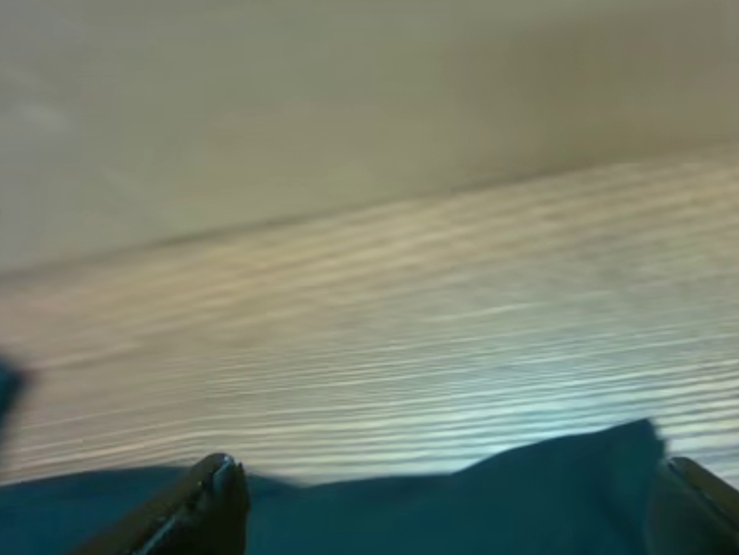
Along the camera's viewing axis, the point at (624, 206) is 33.7 cm out.
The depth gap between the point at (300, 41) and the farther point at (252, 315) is 10.6 cm.
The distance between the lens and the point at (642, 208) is 33.3 cm.
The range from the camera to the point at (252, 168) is 35.7 cm.
